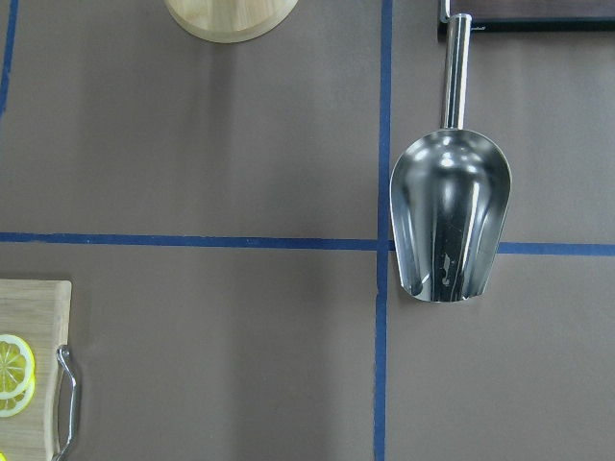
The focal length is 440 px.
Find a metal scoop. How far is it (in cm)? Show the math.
Location: (452, 177)
Edge pixels: (450, 19), (450, 301)
Size in the image = 301 - 19 = 282 px
Actual size: about 23.4 cm
Depth = focal length * actual size / size in the image = 440 * 23.4 / 282 = 36.5 cm
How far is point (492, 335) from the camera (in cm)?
38.7
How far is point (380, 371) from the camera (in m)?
0.395
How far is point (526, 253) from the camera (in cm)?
39.2
